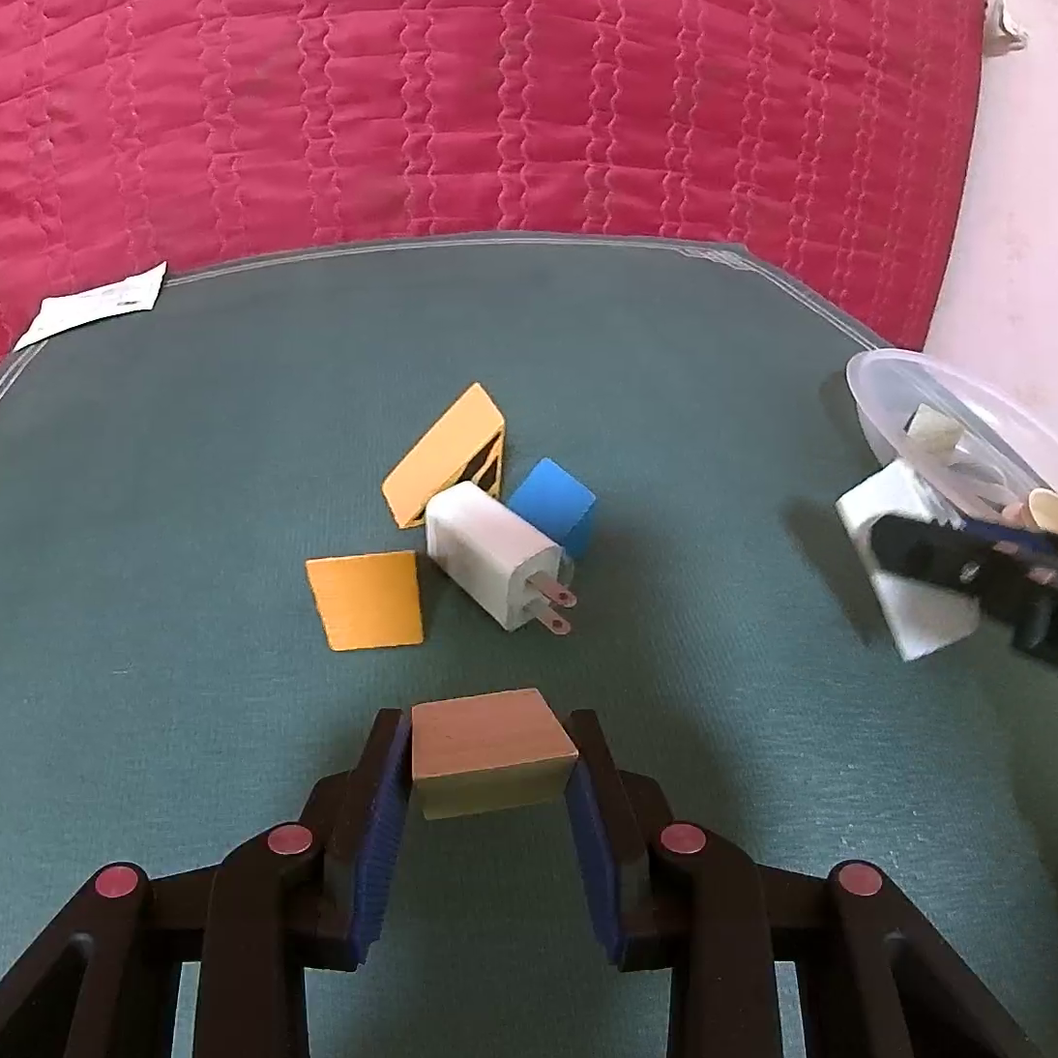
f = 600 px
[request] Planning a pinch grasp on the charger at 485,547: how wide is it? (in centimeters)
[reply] It's about 3.0 centimeters across.
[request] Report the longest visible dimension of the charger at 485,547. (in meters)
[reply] Estimated 0.062 meters.
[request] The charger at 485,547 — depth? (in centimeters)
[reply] 17.8 centimeters or so.
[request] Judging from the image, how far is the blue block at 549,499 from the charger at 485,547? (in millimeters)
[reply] ~40 millimeters
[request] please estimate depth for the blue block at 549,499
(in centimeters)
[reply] Roughly 20.6 centimeters.
